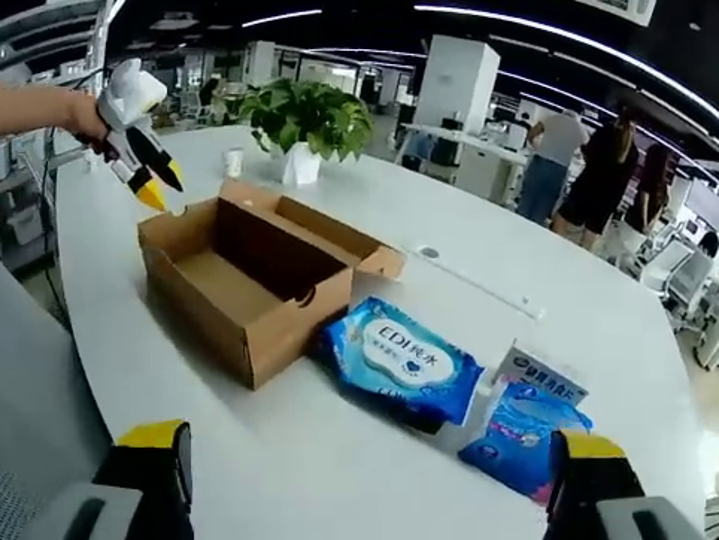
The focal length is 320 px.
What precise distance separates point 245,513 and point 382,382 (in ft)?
0.603

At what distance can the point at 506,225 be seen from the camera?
2.866ft

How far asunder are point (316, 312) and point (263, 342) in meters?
0.073

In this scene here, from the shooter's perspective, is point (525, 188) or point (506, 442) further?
point (525, 188)

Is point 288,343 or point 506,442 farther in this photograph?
point 288,343

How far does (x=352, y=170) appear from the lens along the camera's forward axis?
1.068 m

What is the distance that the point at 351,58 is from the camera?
534.7 centimetres

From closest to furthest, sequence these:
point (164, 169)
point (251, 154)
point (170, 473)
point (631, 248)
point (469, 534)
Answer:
point (170, 473) → point (469, 534) → point (164, 169) → point (251, 154) → point (631, 248)

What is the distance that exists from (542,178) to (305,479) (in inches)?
112.49

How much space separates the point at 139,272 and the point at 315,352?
12.73 inches

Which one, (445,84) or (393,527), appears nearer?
(393,527)

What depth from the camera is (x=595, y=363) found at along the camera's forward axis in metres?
0.404

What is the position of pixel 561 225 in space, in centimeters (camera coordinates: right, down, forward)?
(166.8, -38.2, 221.0)

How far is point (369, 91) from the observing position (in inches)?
217.68

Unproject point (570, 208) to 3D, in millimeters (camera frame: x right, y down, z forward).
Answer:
(1699, -520, 2104)

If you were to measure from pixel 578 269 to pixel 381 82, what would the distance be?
603.1 cm

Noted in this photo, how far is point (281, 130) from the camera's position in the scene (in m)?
0.722

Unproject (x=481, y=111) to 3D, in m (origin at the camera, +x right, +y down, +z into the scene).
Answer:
(2.174, -2.910, 4.897)

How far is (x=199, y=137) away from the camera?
4.343 ft

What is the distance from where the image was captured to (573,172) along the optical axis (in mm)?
2222

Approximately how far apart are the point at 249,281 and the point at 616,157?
99.26 inches

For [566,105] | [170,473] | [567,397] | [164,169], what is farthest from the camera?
[566,105]

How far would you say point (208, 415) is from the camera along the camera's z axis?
0.259m
